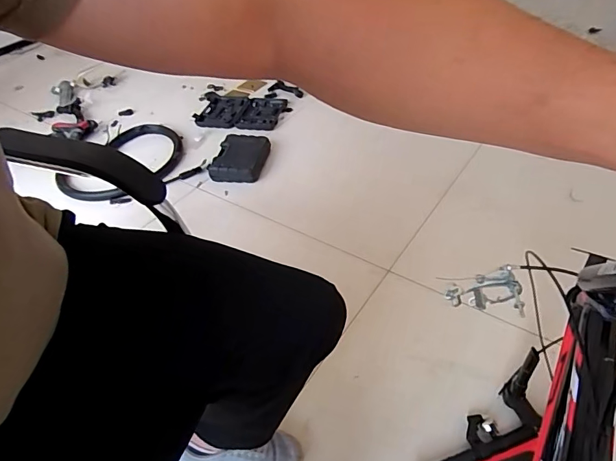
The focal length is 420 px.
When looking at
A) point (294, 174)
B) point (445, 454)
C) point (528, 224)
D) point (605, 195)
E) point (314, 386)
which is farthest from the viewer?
point (294, 174)

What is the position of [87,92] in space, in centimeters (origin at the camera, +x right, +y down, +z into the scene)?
(-113.6, -71.1, 219.0)

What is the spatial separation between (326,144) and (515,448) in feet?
4.21

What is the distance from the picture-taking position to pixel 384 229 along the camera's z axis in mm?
1604

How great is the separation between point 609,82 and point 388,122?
0.388 ft

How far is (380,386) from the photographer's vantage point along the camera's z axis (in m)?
0.96

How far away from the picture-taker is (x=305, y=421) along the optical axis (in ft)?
2.95

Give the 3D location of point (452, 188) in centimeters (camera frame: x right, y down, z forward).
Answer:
(53.0, -15.3, 155.3)

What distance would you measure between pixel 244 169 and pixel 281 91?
0.67 metres

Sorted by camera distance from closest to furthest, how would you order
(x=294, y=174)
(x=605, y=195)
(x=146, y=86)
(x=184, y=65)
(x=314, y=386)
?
(x=184, y=65) < (x=314, y=386) < (x=605, y=195) < (x=294, y=174) < (x=146, y=86)

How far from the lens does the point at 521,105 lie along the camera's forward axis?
0.22 metres

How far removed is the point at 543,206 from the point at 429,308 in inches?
24.40

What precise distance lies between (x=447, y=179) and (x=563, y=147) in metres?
1.41

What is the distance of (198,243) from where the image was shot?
1.838 ft

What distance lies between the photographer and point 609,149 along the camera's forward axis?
209 mm

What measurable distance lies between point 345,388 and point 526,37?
867 millimetres

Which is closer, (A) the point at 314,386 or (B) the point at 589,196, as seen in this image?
(A) the point at 314,386

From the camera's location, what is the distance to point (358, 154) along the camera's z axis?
173.4 centimetres

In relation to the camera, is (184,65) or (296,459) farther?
(296,459)

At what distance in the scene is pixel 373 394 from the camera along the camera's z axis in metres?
0.94

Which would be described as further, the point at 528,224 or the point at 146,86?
the point at 146,86

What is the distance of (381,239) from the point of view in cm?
158.7

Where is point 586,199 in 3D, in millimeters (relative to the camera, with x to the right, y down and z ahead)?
(872, -96, 1330)
